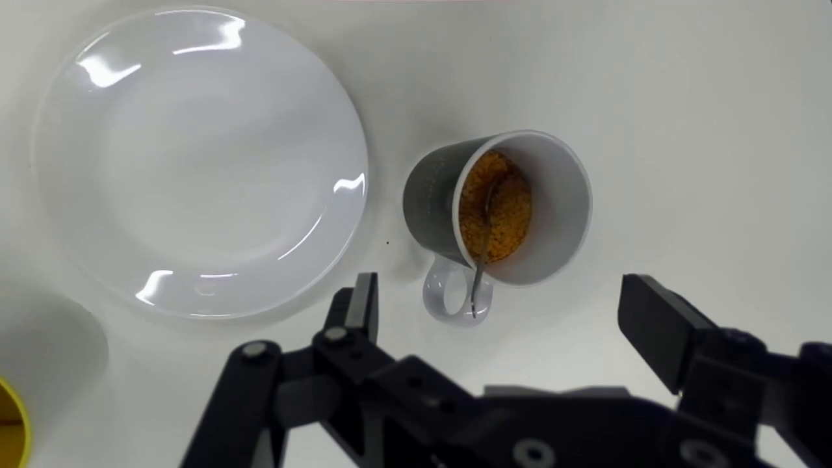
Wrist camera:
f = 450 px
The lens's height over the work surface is 32 cm.
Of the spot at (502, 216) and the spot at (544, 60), the spot at (502, 216) is higher.
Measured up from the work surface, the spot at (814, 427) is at 25 cm.
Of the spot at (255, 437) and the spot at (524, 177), the spot at (255, 437) is higher.
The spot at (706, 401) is 25 cm above the work surface.
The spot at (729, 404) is 26 cm above the work surface.
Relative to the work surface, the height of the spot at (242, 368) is 21 cm.
